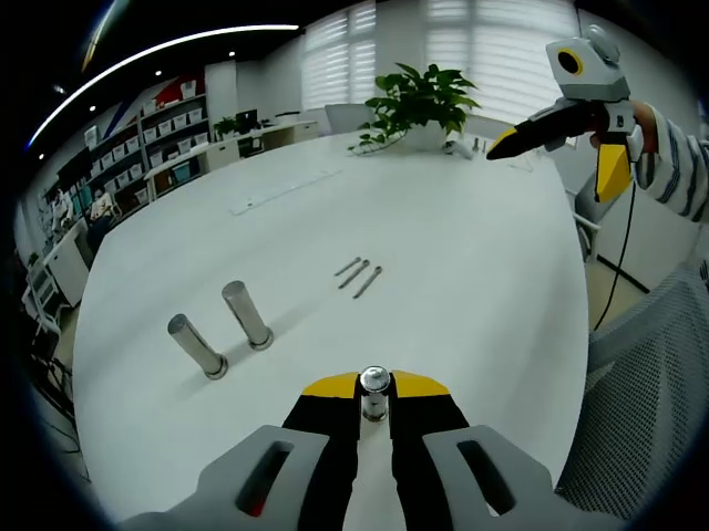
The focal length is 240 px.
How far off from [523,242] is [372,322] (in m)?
0.28

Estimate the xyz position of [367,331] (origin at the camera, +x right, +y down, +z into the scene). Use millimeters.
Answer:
(-3, 53, 202)

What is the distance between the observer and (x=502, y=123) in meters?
1.66

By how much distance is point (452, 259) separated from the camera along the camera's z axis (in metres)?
0.28

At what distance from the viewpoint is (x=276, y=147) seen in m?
2.91

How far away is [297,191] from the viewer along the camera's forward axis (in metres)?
0.46

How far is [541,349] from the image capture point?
17.5 centimetres

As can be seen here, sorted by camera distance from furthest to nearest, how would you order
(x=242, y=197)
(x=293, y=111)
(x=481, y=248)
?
(x=293, y=111)
(x=242, y=197)
(x=481, y=248)

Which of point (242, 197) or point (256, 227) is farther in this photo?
point (242, 197)

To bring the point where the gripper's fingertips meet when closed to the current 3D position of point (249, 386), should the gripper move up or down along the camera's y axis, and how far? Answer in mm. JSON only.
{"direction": "down", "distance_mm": 35}

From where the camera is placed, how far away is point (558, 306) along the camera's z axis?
8.35 inches

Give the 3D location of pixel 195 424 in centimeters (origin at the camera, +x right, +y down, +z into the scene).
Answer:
(-14.2, 12.5, 12.0)

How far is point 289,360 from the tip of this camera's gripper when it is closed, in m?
0.10

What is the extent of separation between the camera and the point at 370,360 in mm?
180

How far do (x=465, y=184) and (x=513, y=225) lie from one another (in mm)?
198

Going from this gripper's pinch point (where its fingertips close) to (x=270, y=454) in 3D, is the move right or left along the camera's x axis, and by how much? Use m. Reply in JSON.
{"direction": "left", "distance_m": 0.032}

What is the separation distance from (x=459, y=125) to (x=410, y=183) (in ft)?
1.95

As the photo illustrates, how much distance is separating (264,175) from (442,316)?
2.026 feet

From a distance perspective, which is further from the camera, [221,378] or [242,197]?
[242,197]

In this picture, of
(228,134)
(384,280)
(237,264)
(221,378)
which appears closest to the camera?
(221,378)

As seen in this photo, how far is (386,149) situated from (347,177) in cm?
37.0

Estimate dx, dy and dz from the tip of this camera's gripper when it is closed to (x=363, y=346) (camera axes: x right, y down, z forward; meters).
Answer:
(-0.009, 0.005, 0.074)

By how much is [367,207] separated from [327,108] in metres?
1.15

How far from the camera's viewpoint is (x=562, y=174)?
59.30 inches

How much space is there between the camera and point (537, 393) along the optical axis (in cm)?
14.2

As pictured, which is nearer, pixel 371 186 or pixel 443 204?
pixel 443 204

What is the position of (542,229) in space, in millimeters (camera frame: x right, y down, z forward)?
(324, -79, 353)
